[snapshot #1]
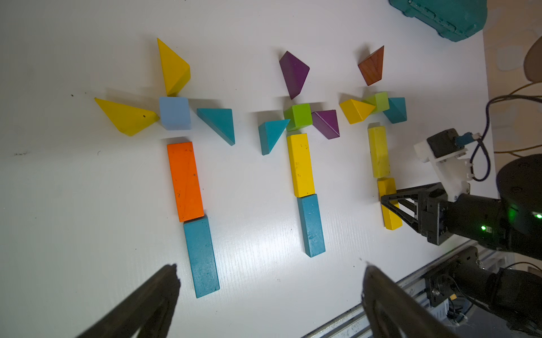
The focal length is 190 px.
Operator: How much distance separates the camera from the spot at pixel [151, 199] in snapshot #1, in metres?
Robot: roughly 0.230 meters
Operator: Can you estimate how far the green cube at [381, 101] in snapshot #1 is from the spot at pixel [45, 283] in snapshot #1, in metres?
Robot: roughly 0.498 meters
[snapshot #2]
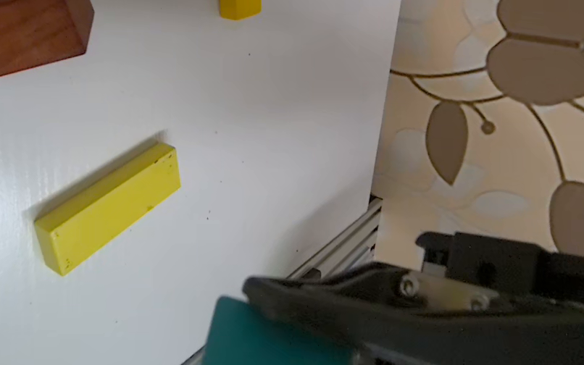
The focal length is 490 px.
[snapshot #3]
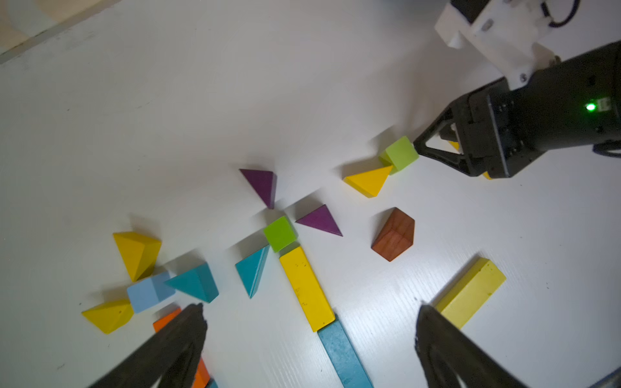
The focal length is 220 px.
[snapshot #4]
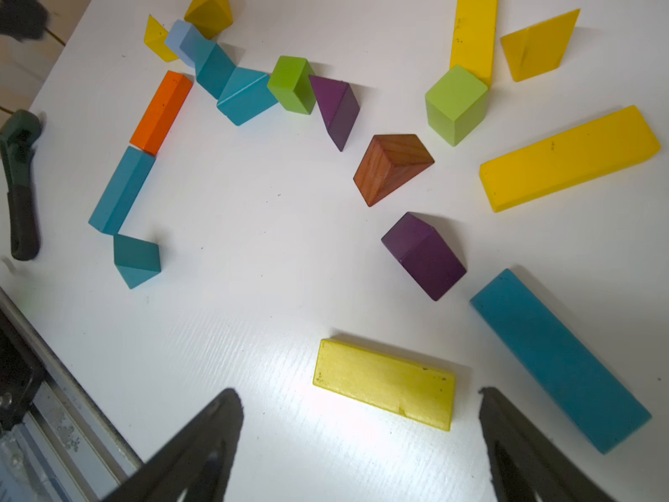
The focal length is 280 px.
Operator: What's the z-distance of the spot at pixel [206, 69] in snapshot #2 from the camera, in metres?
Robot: roughly 0.317 meters
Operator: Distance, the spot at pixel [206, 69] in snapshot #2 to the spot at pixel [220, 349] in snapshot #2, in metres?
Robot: roughly 0.241 meters
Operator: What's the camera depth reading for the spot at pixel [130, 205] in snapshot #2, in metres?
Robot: roughly 0.277 meters
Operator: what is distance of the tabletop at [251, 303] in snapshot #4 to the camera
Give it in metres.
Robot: roughly 0.239 meters
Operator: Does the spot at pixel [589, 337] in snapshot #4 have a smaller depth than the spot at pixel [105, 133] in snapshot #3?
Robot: yep
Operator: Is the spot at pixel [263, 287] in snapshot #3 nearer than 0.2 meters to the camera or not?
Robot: nope
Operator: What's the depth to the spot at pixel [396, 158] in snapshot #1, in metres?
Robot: roughly 0.382 meters
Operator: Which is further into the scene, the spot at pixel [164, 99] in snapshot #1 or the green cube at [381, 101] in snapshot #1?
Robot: the green cube at [381, 101] in snapshot #1
